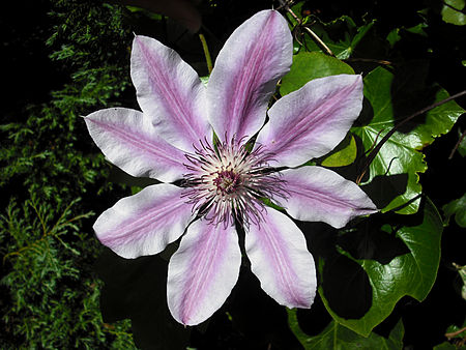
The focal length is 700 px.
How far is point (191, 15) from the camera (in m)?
0.247
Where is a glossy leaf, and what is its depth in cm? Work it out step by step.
Location: (382, 267)
Edges: (330, 314), (439, 215)
Size in pixels = √((439 - 330)² + (314 - 215)²) = 147 px
Actual size ≈ 7.9 cm
Depth = focal length × actual size / size in pixels = 700 × 7.9 / 147 = 37.6 cm
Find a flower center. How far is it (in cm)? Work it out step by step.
Location: (230, 182)
Edges: (184, 175), (282, 191)
Size in pixels = √((282 - 184)² + (191 - 175)²) = 99 px
Actual size ≈ 4.6 cm
Depth = focal length × actual size / size in pixels = 700 × 4.6 / 99 = 32.5 cm
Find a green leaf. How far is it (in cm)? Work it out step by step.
Location: (404, 140)
Edges: (392, 208), (409, 65)
Size in pixels = √((409 - 392)² + (208 - 65)²) = 144 px
Actual size ≈ 7.1 cm
Depth = focal length × actual size / size in pixels = 700 × 7.1 / 144 = 34.5 cm
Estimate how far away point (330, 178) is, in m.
0.297
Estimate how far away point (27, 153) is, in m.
0.468
